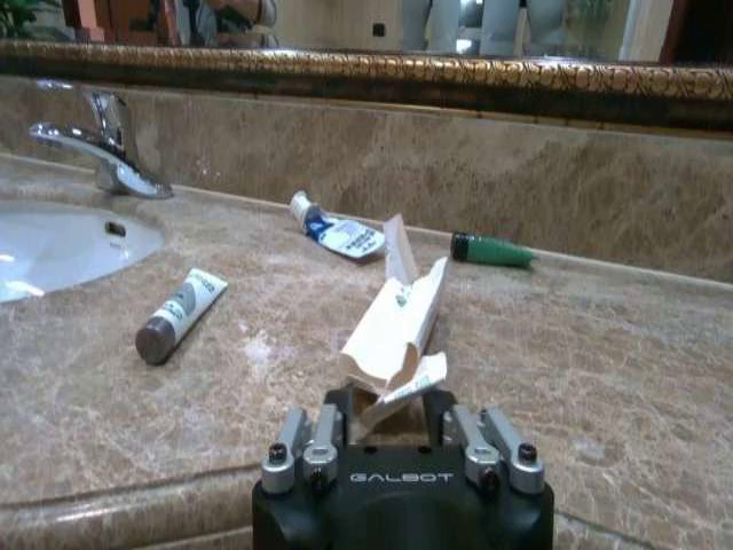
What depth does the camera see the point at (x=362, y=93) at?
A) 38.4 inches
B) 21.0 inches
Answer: B
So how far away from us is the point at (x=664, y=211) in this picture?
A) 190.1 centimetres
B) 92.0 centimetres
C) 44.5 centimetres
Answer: C
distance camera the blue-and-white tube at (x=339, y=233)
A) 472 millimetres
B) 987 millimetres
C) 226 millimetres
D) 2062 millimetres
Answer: A
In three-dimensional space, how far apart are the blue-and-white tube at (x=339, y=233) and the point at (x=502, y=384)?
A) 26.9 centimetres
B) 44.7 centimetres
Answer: A
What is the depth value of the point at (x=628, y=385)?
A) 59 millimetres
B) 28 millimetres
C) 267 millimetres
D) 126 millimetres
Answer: C
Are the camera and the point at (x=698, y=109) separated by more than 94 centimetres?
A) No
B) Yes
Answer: A
